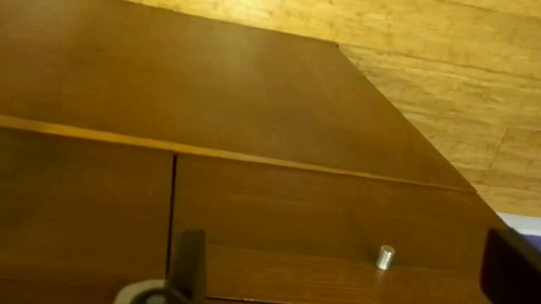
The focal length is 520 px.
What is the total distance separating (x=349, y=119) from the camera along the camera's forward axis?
0.735m

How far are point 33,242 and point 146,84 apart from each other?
14.53 inches

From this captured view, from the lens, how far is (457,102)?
140.3 centimetres

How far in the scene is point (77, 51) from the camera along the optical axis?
74.9cm

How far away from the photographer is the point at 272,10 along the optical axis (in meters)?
1.229

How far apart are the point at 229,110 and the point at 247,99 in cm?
6.5

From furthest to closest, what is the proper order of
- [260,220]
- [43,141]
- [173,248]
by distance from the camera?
[43,141] > [260,220] > [173,248]

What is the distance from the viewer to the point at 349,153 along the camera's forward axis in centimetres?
62.3

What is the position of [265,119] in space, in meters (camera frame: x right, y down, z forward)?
(-0.007, -0.041, 0.667)

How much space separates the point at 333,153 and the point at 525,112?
1.037 m

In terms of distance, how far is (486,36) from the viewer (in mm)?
1330

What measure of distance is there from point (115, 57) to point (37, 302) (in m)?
0.523

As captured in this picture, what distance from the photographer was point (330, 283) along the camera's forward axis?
38.1 centimetres

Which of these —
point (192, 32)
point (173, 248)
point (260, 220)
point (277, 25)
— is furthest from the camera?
point (277, 25)

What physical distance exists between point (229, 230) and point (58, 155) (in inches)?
7.34

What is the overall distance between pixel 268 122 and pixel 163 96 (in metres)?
0.137

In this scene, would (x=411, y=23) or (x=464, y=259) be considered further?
(x=411, y=23)

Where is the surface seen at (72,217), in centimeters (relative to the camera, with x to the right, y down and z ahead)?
(-15.4, 5.1, 39.1)

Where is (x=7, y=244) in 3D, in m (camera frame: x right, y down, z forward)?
(-0.182, 0.064, 0.345)

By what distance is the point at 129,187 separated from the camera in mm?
453

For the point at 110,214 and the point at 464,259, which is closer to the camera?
the point at 110,214

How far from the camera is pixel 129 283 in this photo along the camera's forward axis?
0.336 meters

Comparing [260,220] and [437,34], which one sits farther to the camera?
[437,34]
